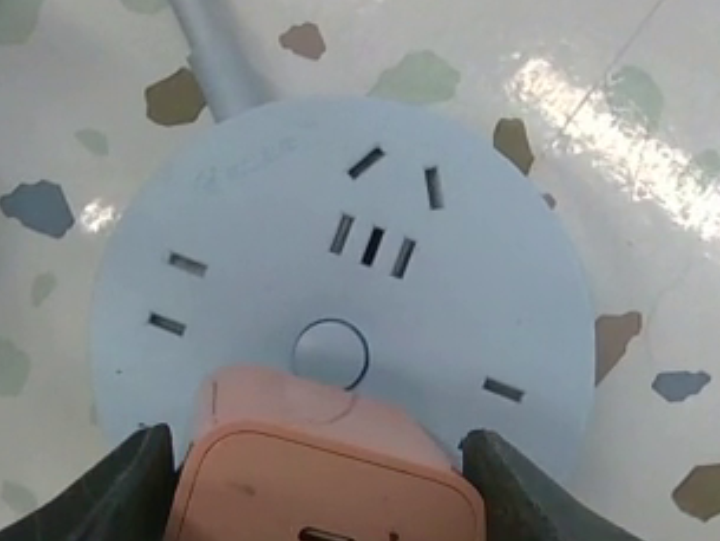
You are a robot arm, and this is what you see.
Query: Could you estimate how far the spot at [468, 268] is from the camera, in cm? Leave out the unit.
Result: 17.6
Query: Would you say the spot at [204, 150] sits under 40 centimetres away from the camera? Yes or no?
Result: Yes
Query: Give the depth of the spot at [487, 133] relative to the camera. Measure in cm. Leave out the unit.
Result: 20.3
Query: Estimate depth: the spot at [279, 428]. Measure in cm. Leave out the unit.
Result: 12.2
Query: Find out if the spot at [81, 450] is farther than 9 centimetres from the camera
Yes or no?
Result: Yes
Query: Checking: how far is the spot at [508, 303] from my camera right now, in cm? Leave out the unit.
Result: 17.5
